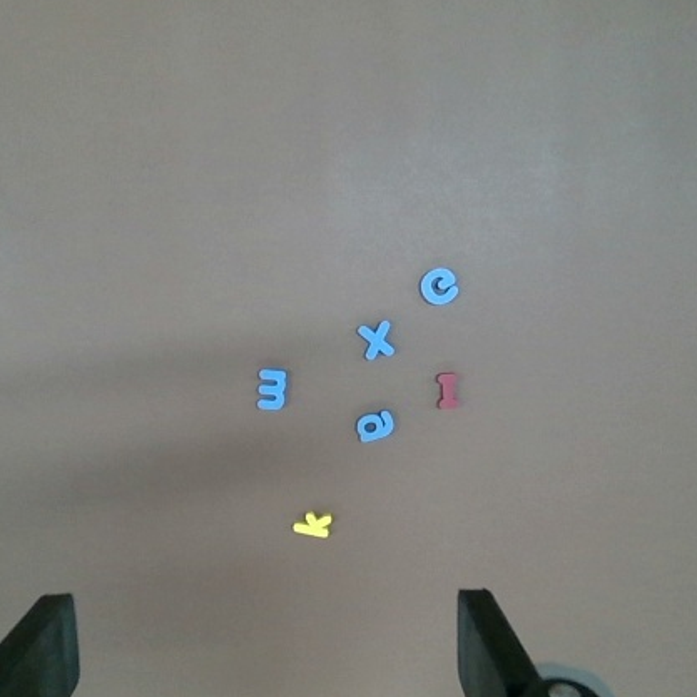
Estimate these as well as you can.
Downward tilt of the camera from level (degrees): 83
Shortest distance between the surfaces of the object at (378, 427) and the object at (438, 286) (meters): 0.105
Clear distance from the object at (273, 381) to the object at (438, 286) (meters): 0.141
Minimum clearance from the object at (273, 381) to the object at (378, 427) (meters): 0.069
